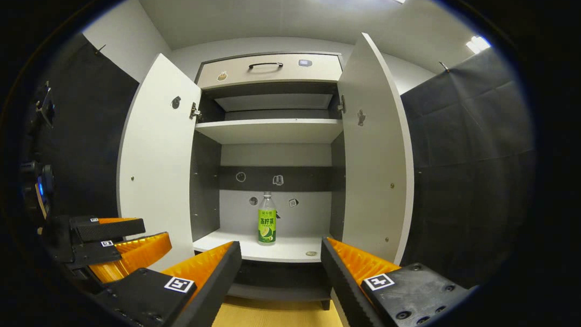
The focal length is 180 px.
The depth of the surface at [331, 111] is 26.5 in.
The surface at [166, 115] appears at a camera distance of 13.7 in.
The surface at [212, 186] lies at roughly 25.3 in from the camera.
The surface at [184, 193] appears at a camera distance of 17.0 in.
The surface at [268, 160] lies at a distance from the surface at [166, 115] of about 17.9 in.
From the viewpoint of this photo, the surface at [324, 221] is 27.0 in away.
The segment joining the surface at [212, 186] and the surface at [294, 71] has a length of 22.8 in.
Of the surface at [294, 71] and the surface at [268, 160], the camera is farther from the surface at [268, 160].
